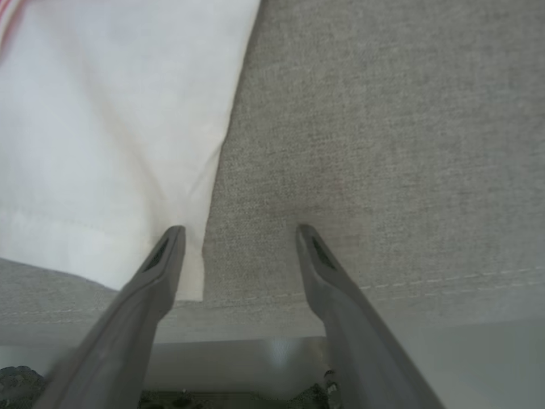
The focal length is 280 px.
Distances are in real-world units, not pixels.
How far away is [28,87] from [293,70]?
0.10 meters

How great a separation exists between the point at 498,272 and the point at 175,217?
0.385 ft

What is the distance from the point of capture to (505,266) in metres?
0.10

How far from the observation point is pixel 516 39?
86 millimetres

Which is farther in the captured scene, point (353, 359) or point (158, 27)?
point (158, 27)

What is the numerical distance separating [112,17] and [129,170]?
0.164 feet

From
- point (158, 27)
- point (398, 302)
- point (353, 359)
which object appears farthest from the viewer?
point (398, 302)

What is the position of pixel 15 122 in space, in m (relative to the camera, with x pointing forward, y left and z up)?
(0.095, 0.098, 0.031)

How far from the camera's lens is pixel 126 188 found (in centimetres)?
9.6

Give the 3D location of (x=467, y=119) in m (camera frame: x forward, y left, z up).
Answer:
(0.091, -0.061, 0.027)

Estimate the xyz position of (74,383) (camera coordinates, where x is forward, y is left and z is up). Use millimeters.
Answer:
(50, 39, -35)

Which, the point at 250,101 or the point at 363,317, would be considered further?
the point at 250,101

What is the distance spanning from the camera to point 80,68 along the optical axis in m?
0.09

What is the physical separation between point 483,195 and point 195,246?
0.10 metres

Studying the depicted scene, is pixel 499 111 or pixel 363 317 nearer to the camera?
pixel 363 317

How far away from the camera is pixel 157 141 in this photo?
9.3cm

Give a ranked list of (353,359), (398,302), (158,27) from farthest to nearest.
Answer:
1. (398,302)
2. (158,27)
3. (353,359)

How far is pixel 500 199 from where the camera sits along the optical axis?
0.312 feet

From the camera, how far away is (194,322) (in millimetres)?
120

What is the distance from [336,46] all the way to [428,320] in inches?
4.24

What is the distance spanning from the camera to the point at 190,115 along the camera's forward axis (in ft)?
0.29

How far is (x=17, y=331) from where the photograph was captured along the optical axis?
0.13 metres

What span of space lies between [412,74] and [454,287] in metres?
0.08
